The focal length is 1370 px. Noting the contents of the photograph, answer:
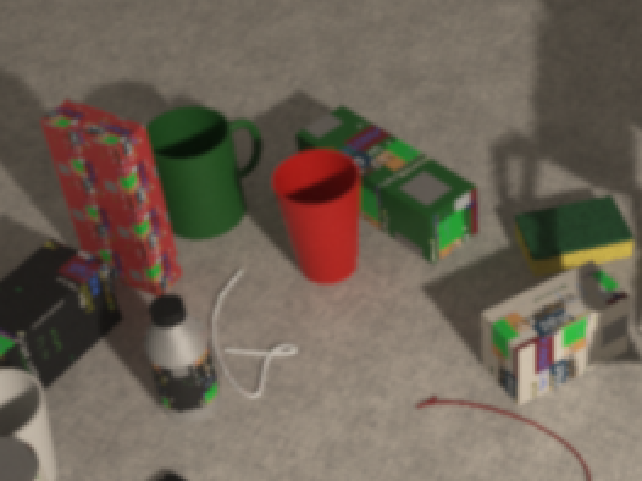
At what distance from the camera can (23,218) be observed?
59.03 inches

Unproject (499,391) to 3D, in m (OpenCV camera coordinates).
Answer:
(0.163, 0.139, 1.242)

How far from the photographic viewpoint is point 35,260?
4.361 ft

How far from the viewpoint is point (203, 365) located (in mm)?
1223

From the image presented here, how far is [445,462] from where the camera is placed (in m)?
1.188

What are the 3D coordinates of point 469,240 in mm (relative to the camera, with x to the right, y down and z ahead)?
(153, 0, 1399)

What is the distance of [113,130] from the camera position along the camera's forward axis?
1.279 metres

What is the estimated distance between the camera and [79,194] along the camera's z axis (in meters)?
1.345

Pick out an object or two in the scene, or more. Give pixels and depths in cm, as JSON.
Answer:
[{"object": "box", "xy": [399, 184], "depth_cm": 137.8}, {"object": "sponge", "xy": [572, 235], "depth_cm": 134.6}, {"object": "cup", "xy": [323, 223], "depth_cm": 130.6}]

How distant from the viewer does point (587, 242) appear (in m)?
1.336

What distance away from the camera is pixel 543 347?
119.2 centimetres

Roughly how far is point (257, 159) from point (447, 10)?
38.7 cm
